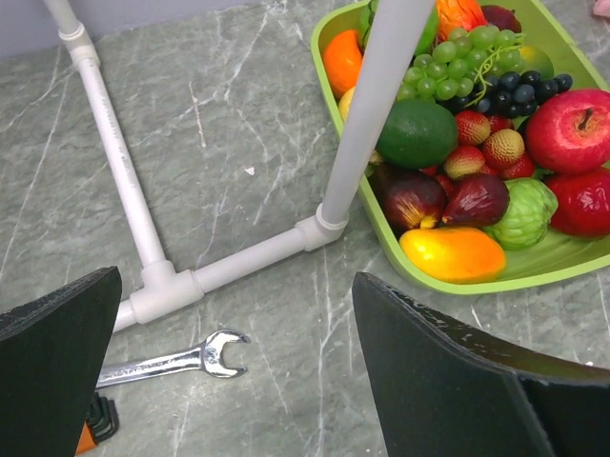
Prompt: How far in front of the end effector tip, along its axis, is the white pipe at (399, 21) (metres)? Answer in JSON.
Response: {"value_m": 0.118}

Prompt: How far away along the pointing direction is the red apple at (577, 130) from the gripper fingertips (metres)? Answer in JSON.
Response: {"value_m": 0.225}

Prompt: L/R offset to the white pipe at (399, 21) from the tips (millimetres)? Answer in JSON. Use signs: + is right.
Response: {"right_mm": 75}

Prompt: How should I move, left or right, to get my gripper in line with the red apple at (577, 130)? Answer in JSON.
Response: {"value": "right"}

